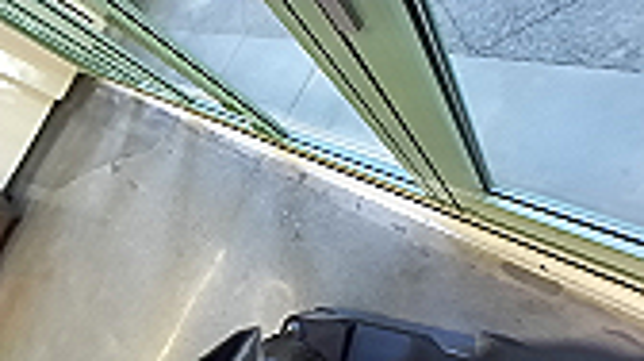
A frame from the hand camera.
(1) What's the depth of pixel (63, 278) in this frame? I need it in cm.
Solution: ~243.8cm
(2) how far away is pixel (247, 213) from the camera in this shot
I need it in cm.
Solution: ~172.0cm
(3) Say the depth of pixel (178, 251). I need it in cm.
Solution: ~189.1cm
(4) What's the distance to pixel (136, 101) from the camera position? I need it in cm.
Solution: ~283.1cm
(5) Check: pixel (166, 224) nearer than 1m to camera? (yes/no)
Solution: no
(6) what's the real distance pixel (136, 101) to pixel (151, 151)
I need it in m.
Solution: ~0.684m
